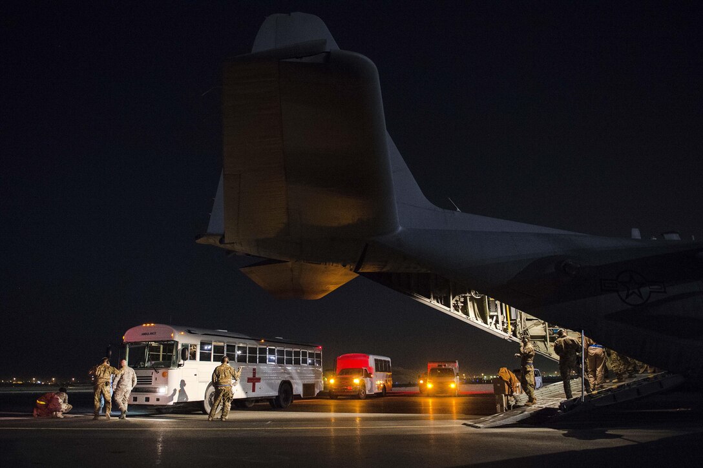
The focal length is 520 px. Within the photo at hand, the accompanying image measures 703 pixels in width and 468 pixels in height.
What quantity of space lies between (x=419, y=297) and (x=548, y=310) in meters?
9.15

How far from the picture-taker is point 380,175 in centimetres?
826

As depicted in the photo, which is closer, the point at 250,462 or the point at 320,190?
the point at 250,462

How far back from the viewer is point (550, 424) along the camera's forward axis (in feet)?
39.9

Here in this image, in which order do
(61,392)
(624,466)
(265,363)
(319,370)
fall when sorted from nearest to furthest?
(624,466)
(61,392)
(265,363)
(319,370)

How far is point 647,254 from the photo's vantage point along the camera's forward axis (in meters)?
10.7

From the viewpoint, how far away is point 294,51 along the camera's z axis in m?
6.20

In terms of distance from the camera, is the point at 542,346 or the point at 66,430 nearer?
the point at 66,430

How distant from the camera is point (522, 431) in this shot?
34.7 feet

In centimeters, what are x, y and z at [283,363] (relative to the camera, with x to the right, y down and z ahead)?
(-268, 511, 2059)

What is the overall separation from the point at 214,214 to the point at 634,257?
29.8 feet

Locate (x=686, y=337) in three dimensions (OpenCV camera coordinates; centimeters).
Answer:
(623, 193, 973)

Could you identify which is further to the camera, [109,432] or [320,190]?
[109,432]

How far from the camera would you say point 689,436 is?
31.1ft

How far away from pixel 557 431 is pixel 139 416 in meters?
11.7

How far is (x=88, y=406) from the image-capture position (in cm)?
2206

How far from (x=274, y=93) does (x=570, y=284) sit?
6.93 m

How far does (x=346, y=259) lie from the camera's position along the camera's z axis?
11391 mm

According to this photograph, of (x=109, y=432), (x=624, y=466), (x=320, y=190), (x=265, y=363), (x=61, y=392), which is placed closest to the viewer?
(x=624, y=466)

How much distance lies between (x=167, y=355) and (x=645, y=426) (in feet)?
41.0

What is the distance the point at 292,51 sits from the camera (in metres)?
6.20

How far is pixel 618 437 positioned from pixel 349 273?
23.9 ft

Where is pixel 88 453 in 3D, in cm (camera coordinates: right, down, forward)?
(-390, 325, 775)
